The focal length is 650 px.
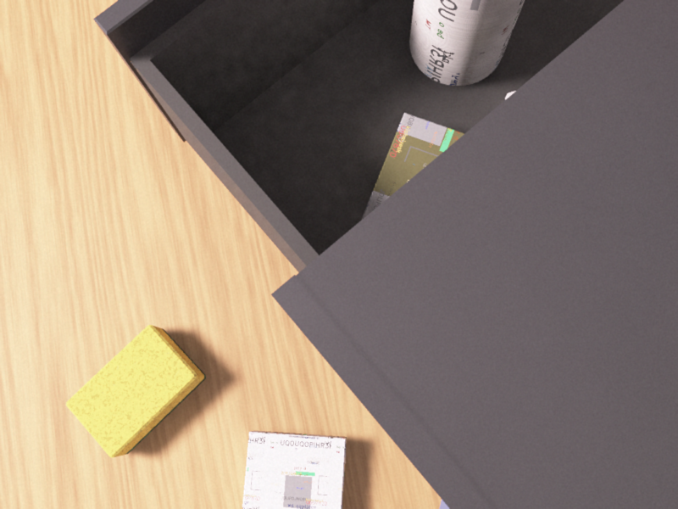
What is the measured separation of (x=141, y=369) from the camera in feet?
1.825

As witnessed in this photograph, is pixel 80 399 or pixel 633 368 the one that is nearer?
pixel 633 368

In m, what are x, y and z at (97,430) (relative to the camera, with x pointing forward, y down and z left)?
(0.547, 0.148, 0.204)

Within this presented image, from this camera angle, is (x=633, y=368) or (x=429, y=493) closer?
(x=633, y=368)

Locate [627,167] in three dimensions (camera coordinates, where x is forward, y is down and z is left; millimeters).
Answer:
(277, -37, -123)

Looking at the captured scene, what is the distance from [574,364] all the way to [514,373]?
24mm

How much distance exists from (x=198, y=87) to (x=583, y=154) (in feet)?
0.761

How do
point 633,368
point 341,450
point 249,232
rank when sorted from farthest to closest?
point 249,232, point 341,450, point 633,368

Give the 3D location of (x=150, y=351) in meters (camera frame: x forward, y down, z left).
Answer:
(0.559, 0.084, 0.163)

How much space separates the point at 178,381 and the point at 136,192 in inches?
7.61

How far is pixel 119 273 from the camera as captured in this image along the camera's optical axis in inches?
24.09

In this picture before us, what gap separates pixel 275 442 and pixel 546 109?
373 millimetres

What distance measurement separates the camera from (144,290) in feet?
1.993

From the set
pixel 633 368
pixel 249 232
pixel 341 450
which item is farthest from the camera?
pixel 249 232

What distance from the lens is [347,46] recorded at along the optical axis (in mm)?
463

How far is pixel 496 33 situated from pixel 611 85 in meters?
0.122

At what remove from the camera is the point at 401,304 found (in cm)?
26.8

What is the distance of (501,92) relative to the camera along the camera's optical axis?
45.0 centimetres

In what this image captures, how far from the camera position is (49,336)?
0.602 meters

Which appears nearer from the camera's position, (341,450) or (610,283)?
(610,283)

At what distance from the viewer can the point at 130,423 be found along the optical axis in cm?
54.7

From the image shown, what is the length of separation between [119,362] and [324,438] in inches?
7.39

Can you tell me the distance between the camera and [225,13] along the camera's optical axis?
0.357m
